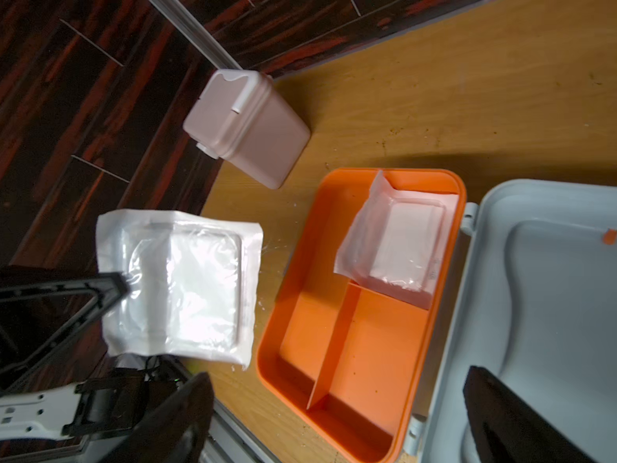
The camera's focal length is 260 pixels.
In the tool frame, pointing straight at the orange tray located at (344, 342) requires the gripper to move down.
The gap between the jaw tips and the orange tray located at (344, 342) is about 153 mm.
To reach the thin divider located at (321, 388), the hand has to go left.
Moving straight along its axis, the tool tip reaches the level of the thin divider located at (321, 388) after 85 mm.
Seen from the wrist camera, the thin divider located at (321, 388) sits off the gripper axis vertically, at 125 mm down.
